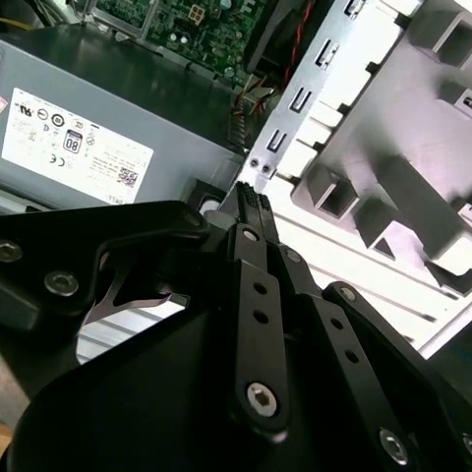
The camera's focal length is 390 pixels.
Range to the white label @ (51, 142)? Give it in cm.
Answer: 21.3
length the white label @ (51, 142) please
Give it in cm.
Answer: 7.7
